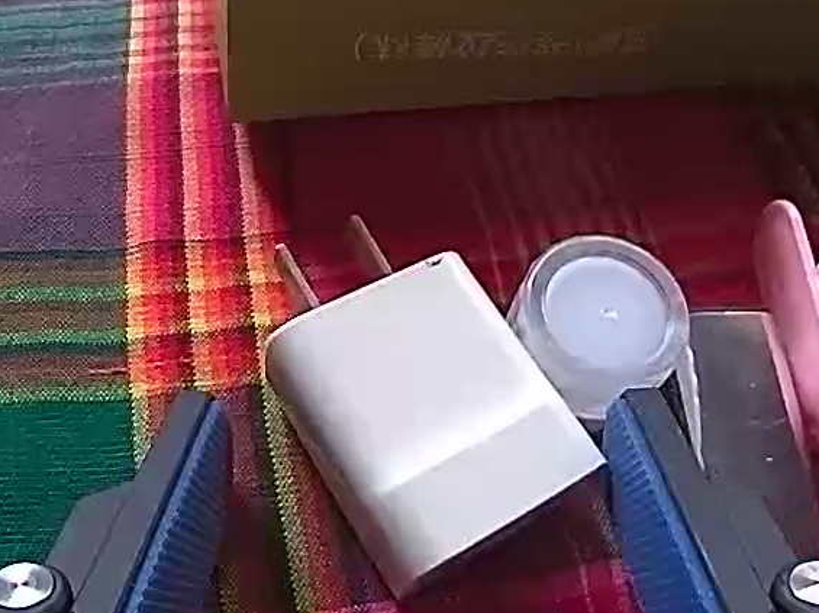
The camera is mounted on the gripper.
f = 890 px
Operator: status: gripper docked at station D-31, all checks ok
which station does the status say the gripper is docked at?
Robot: it's docked at station D-31.
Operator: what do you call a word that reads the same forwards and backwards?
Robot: it's called a palindrome, like 'level'.
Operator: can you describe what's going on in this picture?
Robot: a gripper's two fingers are open around a white plug-in block lying on a colourful woven cloth. a small round translucent container sits right beside it, with a brownish-yellow box behind. there's also something pink and a dark flat piece over on the right.
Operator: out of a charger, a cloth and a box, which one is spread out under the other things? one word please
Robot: cloth
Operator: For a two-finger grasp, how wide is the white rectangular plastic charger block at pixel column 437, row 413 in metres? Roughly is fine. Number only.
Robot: 0.03
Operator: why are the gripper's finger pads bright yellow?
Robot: they're not yellow, they're blue
